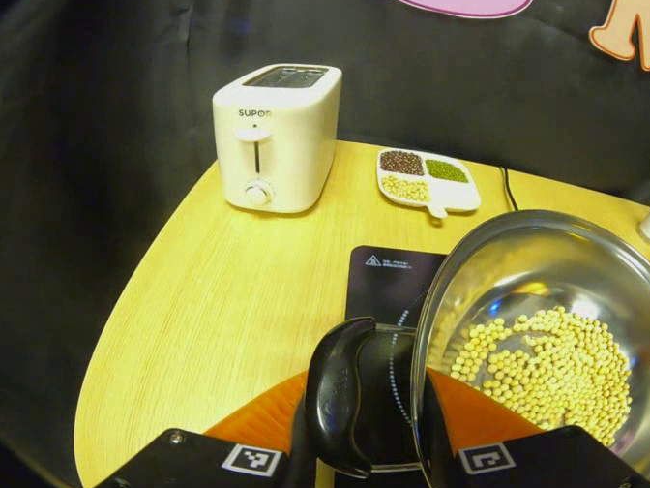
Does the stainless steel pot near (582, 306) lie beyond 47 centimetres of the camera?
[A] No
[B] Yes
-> [A]
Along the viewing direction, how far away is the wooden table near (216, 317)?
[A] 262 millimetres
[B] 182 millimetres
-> [A]
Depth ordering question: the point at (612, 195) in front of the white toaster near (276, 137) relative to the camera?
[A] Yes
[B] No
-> [B]
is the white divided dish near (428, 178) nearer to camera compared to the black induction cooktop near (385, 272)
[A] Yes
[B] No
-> [B]
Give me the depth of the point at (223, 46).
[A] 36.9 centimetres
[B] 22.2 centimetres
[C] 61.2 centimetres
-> [A]
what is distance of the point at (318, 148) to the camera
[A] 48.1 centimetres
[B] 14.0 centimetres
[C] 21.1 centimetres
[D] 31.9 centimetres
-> [D]
